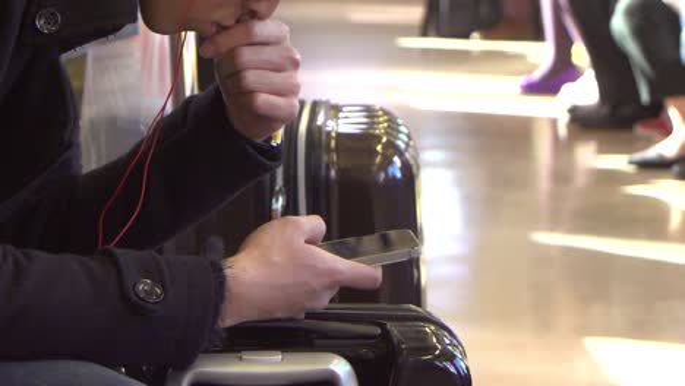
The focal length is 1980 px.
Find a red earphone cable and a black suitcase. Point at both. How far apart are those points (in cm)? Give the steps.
Red earphone cable: at (136, 158), depth ≈ 229.7 cm
Black suitcase: at (332, 189), depth ≈ 270.1 cm
Difference across the image ≈ 22.8 cm
Depth difference = 270.1 - 229.7 = 40.4 cm
Total distance = √(difference across the image² + depth difference²) = √(22.8² + 40.4²) = 46.4 cm
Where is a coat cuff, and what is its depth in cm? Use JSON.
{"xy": [173, 300], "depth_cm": 193.0}
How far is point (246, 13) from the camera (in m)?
2.112
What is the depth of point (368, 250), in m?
2.130
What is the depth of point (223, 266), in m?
1.990
